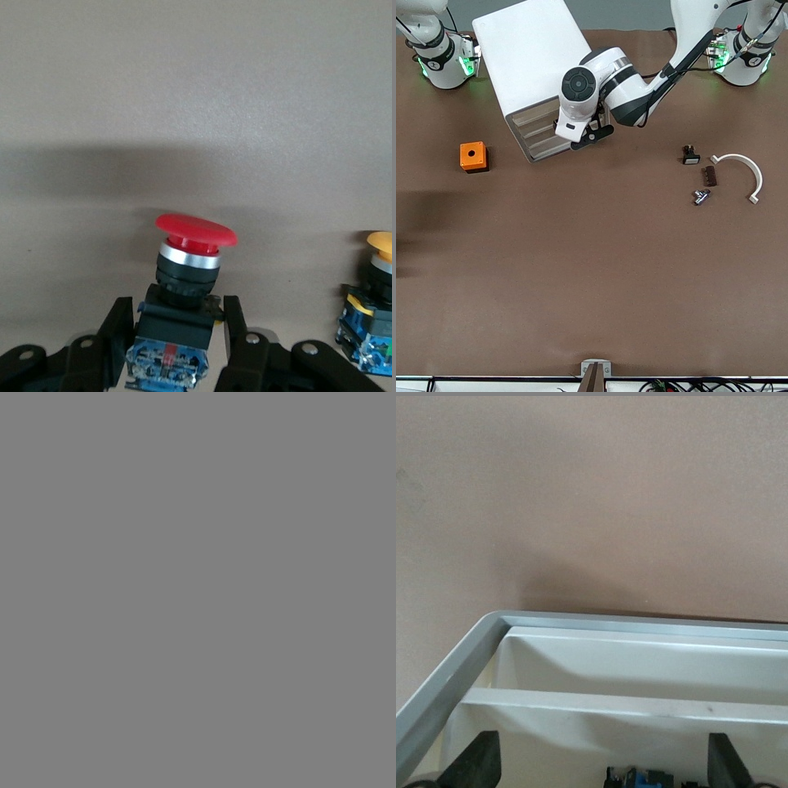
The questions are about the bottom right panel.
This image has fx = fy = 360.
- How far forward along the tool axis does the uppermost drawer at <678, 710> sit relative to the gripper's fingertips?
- 1.3 centimeters
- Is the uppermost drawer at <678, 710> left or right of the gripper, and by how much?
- 3.6 centimeters right
